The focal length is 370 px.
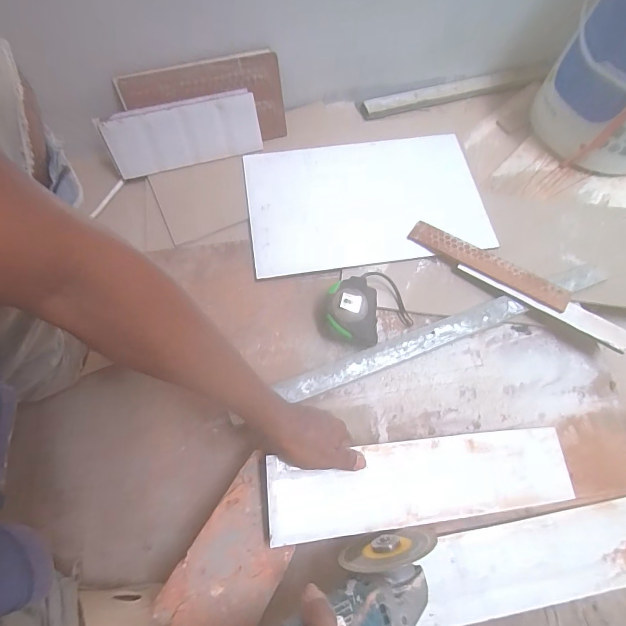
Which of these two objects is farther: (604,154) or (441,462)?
(604,154)

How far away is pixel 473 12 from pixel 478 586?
811mm

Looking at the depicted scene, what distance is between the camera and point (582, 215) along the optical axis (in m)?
0.653

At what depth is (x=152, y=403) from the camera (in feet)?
1.704

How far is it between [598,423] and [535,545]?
0.624 ft

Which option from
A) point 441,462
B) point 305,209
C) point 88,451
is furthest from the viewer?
point 305,209

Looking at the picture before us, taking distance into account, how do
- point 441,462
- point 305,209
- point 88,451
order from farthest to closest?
point 305,209 > point 88,451 > point 441,462

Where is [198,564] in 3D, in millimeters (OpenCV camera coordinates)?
(-119, 262, 381)

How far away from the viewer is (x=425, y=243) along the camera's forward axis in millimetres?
586

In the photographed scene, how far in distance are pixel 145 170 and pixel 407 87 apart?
21.21 inches

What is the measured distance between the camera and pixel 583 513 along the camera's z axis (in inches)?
18.29

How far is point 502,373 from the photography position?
536 mm

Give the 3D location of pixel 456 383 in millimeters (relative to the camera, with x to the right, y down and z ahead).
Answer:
(209, 102, 531)

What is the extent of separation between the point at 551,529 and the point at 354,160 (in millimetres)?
617

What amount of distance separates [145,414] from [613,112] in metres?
0.877

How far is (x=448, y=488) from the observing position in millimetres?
441

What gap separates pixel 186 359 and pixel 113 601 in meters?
0.310

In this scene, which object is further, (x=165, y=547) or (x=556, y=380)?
(x=556, y=380)

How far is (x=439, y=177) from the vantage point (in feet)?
1.975

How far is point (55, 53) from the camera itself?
53.0 centimetres

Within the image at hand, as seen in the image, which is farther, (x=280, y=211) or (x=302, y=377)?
(x=280, y=211)

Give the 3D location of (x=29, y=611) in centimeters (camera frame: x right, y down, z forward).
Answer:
(-26.8, 28.1, 34.5)

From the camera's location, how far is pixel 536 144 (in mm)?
718
